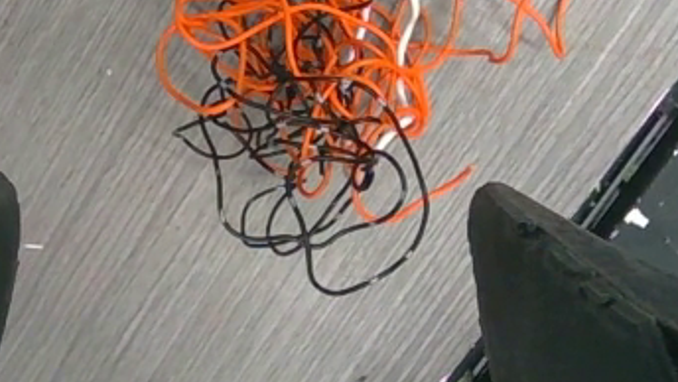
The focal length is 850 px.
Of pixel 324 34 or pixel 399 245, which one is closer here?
pixel 324 34

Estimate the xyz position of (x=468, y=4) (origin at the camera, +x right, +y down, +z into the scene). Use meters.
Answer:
(0.046, -0.068, 0.309)

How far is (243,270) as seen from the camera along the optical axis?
336 mm

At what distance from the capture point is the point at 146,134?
0.313 m

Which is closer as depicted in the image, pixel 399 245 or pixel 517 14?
pixel 517 14

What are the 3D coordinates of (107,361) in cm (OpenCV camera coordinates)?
(-9.3, 6.8, 34.4)

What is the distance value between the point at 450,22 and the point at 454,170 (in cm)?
5.7

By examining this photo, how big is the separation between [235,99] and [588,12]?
13.2 centimetres

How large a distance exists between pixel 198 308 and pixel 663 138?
0.624ft

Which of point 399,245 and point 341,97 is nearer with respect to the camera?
point 341,97

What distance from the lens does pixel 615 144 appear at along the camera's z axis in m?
0.333

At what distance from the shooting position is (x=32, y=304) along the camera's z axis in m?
0.332

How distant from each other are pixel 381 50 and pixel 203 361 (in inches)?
5.67

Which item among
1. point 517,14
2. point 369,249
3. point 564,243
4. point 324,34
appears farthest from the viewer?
point 369,249

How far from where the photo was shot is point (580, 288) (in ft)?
0.338

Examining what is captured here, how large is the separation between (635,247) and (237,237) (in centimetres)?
15.5

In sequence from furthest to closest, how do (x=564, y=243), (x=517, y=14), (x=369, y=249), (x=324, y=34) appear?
(x=369, y=249), (x=517, y=14), (x=324, y=34), (x=564, y=243)

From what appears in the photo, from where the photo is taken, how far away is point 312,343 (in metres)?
0.350

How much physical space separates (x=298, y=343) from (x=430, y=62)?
0.124 meters

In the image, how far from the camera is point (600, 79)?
32.4 centimetres

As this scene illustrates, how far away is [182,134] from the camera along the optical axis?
0.314 metres

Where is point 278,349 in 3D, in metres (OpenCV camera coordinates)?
(-0.025, 0.063, 0.349)

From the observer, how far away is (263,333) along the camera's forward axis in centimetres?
34.6
